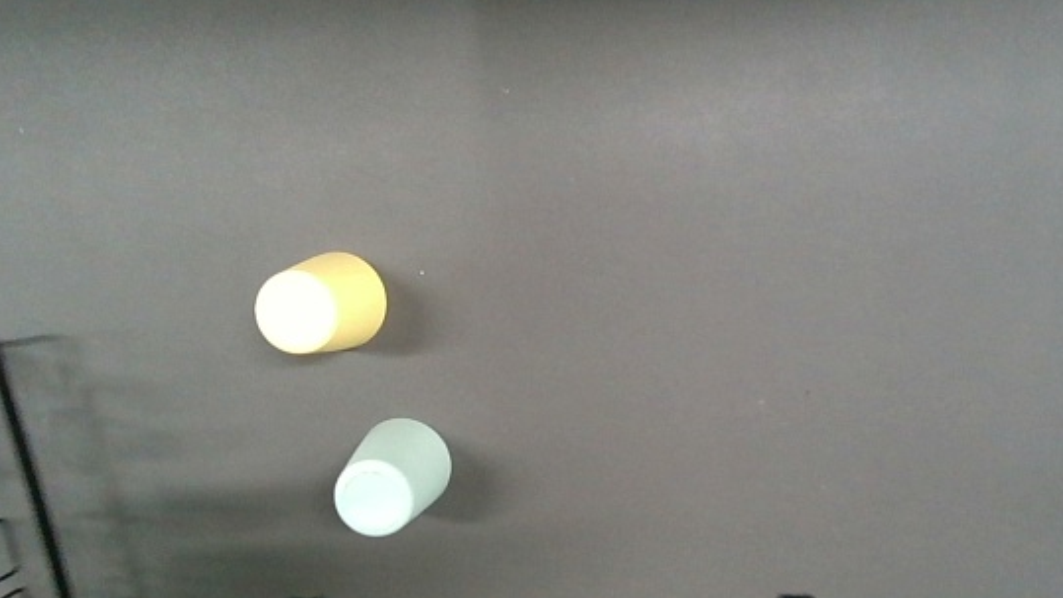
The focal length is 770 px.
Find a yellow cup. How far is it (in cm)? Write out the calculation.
Position in the image: (326, 302)
Endpoints: (306, 262), (335, 350)
Span in pixels = √((335 - 306)² + (350 - 262)²) = 93 px
Real span ≈ 6.4 cm
Distance from the camera = focal length · real span / span in pixels = 770 · 6.4 / 93 = 53.0 cm
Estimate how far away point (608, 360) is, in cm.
60.2
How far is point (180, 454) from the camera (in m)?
0.622
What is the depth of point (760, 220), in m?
0.581
